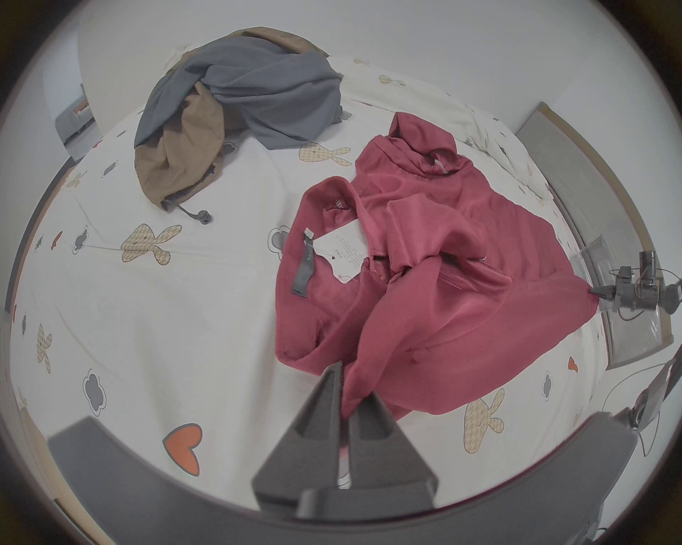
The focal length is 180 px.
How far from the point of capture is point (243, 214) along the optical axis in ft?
0.567

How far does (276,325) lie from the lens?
107mm

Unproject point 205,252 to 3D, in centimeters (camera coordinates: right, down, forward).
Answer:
(-12.7, -2.0, 14.9)

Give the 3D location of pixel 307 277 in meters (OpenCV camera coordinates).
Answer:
(-0.026, 0.004, 0.144)

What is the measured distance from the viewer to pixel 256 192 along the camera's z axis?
188 millimetres

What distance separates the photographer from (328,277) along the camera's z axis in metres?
0.156

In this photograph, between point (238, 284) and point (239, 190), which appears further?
point (239, 190)

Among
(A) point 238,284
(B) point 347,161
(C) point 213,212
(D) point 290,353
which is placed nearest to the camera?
(D) point 290,353

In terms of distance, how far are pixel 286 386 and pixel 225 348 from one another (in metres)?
0.055

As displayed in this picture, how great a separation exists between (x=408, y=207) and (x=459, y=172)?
25.8 cm

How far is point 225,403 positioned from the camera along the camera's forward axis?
102 mm

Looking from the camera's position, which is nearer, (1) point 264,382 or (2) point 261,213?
(1) point 264,382

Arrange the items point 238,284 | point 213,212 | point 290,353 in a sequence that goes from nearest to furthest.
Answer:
1. point 290,353
2. point 238,284
3. point 213,212

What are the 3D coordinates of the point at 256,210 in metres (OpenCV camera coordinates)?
(-0.089, -0.066, 0.177)

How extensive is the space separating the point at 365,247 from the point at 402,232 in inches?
2.14

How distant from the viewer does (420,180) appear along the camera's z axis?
0.257 metres

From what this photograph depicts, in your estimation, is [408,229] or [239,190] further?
[239,190]

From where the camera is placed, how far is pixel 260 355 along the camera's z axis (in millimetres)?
120

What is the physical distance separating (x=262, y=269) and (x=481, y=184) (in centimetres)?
39.9

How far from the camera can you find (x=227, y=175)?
194mm

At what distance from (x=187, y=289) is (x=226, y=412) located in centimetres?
10.6

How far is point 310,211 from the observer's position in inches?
6.33

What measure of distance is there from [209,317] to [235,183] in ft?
0.517
